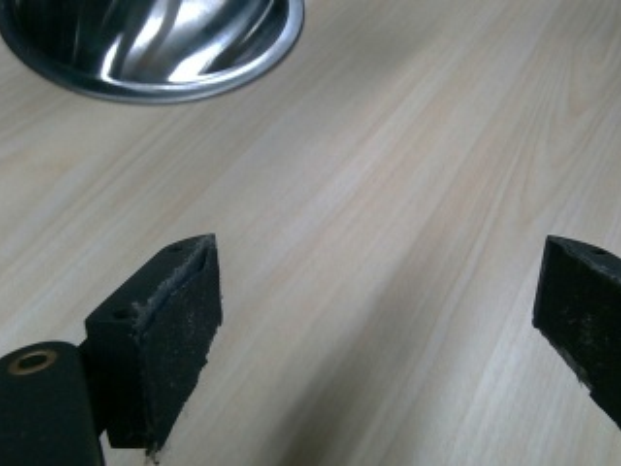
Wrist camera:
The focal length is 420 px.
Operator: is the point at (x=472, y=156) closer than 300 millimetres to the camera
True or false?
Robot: True
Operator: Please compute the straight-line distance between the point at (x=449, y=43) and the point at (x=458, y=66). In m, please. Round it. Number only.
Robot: 0.02
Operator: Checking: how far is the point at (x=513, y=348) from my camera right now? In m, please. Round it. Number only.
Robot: 0.15
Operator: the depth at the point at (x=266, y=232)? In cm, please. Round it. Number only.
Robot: 17
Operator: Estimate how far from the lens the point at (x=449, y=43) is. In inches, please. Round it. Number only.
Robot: 9
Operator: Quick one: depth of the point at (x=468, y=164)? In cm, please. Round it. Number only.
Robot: 19
